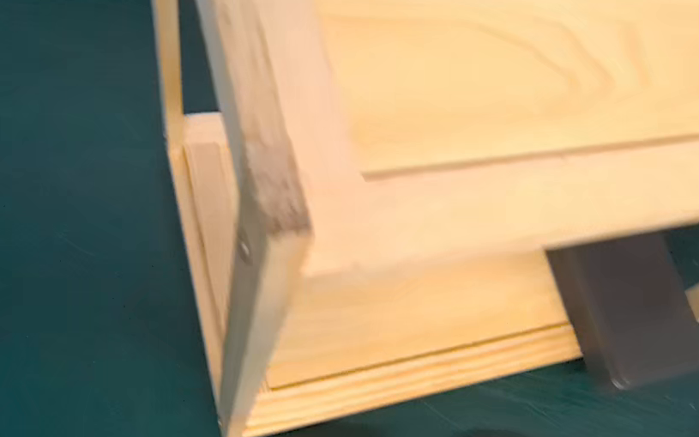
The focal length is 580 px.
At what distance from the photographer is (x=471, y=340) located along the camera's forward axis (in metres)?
0.331

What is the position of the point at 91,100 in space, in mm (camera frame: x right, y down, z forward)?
(-156, -64, 364)

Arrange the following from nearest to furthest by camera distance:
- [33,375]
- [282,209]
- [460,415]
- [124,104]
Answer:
[282,209] → [33,375] → [460,415] → [124,104]

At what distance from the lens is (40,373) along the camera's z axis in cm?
29.2

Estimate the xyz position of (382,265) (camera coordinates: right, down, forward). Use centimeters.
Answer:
(0.7, 1.0, 12.4)

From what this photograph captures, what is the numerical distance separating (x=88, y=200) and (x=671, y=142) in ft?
0.973

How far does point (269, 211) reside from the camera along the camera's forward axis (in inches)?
4.68

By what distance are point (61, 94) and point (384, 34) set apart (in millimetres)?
276

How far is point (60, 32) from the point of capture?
37.9 centimetres

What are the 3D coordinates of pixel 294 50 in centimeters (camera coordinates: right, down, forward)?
(-1.3, -3.5, 13.9)

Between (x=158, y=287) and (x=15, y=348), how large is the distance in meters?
0.076

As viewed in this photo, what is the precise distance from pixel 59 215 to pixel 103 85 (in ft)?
0.281

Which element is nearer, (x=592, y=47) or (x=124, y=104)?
(x=592, y=47)

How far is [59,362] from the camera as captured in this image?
0.970 ft

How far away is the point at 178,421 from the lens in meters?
0.297

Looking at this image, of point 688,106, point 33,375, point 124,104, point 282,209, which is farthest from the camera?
point 124,104

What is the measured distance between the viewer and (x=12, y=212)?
0.324 m

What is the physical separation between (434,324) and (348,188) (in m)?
0.216

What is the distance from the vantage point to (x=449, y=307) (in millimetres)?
334

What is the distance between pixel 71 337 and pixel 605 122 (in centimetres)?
27.3

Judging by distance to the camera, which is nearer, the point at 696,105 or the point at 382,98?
the point at 382,98

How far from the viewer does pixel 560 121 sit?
6.16 inches
